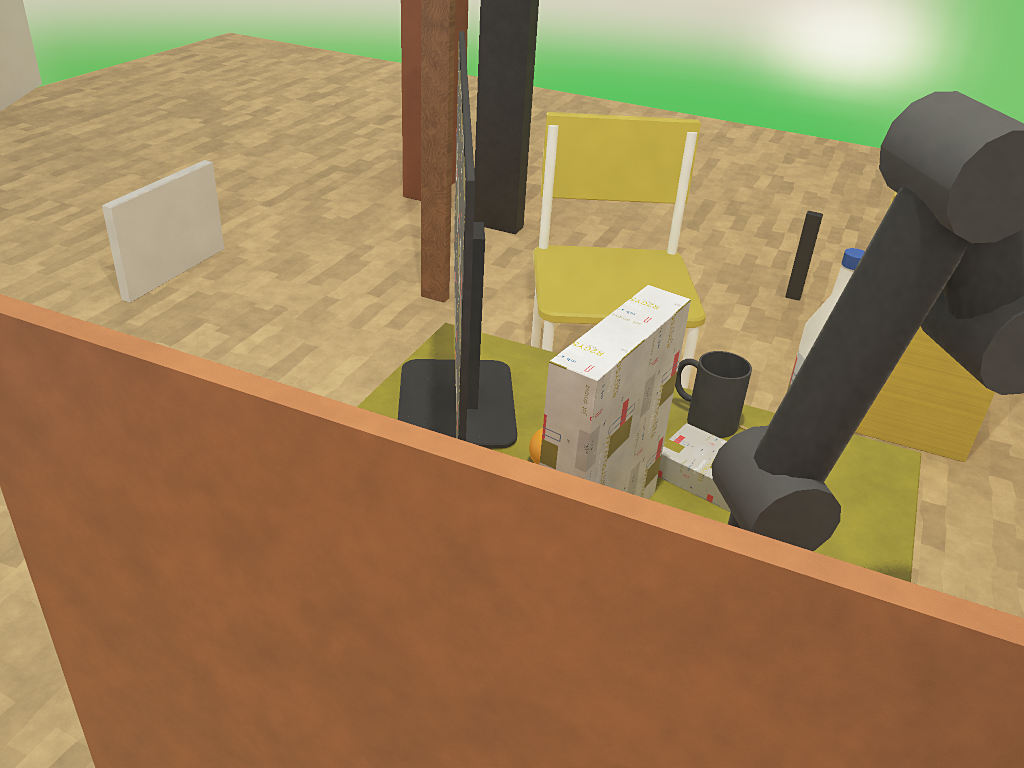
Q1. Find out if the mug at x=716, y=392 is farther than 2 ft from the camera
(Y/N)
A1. Y

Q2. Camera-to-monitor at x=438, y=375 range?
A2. 4.5 ft

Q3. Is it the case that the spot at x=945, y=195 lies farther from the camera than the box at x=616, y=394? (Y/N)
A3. N

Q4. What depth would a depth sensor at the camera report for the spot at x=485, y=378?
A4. 4.5 ft

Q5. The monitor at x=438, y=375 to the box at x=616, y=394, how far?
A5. 1.6 ft

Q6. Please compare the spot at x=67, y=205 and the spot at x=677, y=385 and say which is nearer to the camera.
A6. the spot at x=677, y=385

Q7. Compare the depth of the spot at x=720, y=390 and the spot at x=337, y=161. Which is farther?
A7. the spot at x=337, y=161

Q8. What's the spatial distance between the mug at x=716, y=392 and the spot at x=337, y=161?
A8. 11.5 ft

